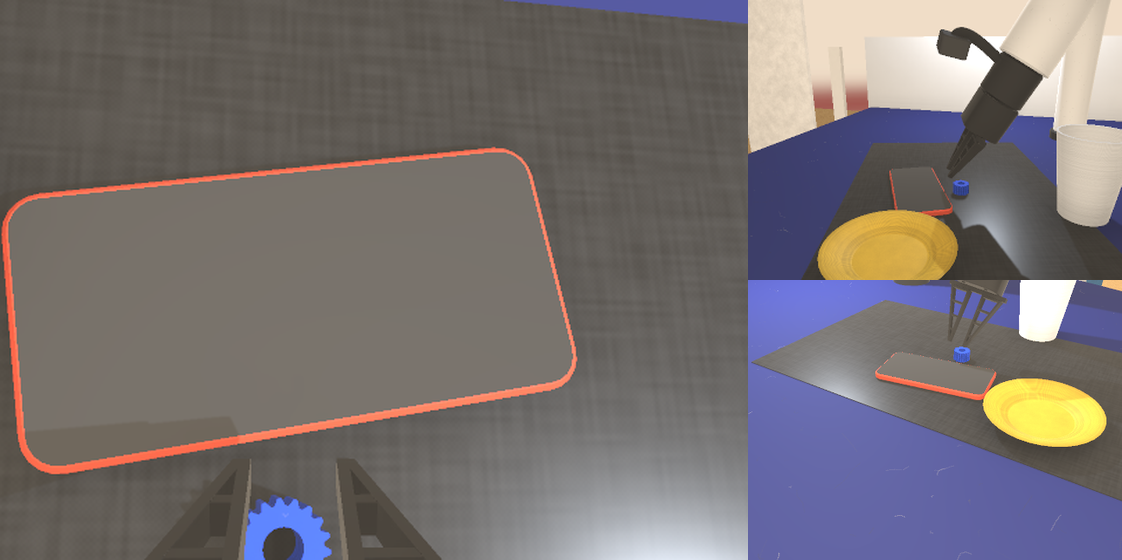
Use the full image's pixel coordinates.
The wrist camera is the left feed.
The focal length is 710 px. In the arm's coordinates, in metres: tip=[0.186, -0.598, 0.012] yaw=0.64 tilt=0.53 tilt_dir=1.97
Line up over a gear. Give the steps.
Gear: at (302, 552)
Going straight down, the gripper lands at: (277, 468)
Gap right in the picture: about 0.005 m
Gap up in the picture: about -0.020 m
Picture right, in the arm's axes = (cos(yaw), sin(yaw)) = (cos(0.64), sin(0.64)) = (0.802, 0.597)
Picture up, in the arm's axes = (-sin(yaw), cos(yaw)) = (-0.597, 0.802)
Move = gap right * picture right + gap up * picture up = 0.005 * (0.802, 0.597) + (-0.020) * (-0.597, 0.802) = (0.016, -0.013) m
Goal = tip + move = (0.186, -0.598) + (0.016, -0.013) = (0.202, -0.611) m
Length of the move = sqrt(0.016^2 + (-0.013)^2) = 0.021 m
Lined up before the move (within 0.02 m)? 0.021 >= 0.02, so no
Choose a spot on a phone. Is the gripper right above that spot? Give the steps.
Phone: at (277, 304)
Going straight down, the gripper lands at: (277, 468)
Gap right in the picture: about -0.002 m
Gap up in the picture: about 0.045 m
Picture right, in the arm's axes = (cos(yaw), sin(yaw)) = (cos(0.64), sin(0.64)) = (0.802, 0.597)
Picture up, in the arm's axes = (-sin(yaw), cos(yaw)) = (-0.597, 0.802)
Move = gap right * picture right + gap up * picture up = -0.002 * (0.802, 0.597) + 0.045 * (-0.597, 0.802) = (-0.028, 0.035) m
Goal = tip + move = (0.186, -0.598) + (-0.028, 0.035) = (0.158, -0.563) m
Length of the move = sqrt((-0.028)^2 + 0.035^2) = 0.045 m
Lined up (within 0.02 m)? 0.045 >= 0.02, so no
